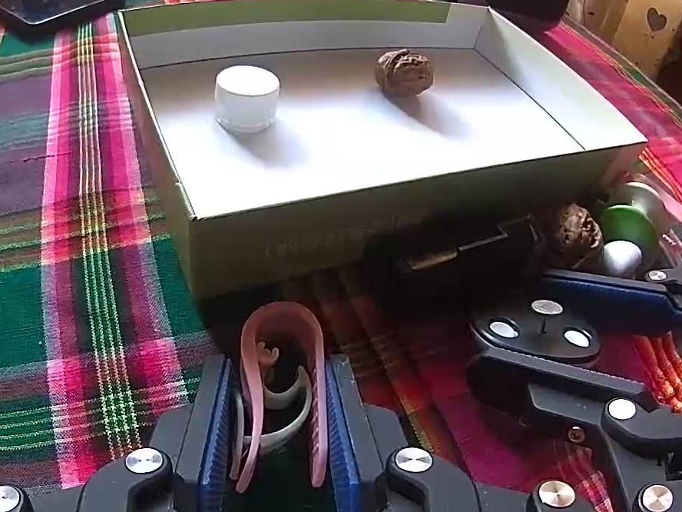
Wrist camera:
Prompt: If the pink clip were mistakenly moved to exactly where the walnut is, would it shift to the left or right?
Response: right

Prompt: If the walnut got shoved away from the pink clip, would it move to the right from the camera's view?
Response: yes

Prompt: Would the lens need a shorter focus distance for the walnut than for the pink clip?
Response: no

Prompt: If this scene were split into depth-ordered layers for compositing, would the layer for the white cap located at x=246, y=99 sit above the layer for the pink clip?
Response: no

